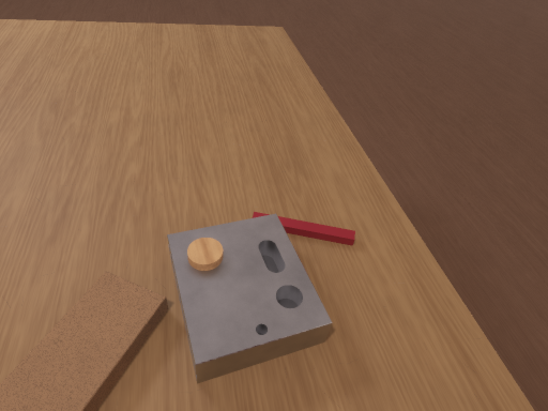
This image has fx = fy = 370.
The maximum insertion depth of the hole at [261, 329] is 17 millimetres.
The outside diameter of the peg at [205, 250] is 37 millimetres.
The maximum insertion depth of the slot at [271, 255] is 27 millimetres.
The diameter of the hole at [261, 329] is 11 millimetres.
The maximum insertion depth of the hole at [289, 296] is 25 millimetres.
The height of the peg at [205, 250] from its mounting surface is 10 millimetres.
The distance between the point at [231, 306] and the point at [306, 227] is 165 millimetres.
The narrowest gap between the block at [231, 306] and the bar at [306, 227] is 8 millimetres.
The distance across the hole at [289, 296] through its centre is 27 millimetres.
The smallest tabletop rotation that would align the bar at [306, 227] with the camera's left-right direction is 10 deg.
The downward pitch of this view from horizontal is 43 deg.
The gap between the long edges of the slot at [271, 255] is 21 millimetres.
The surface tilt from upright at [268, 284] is 90 deg.
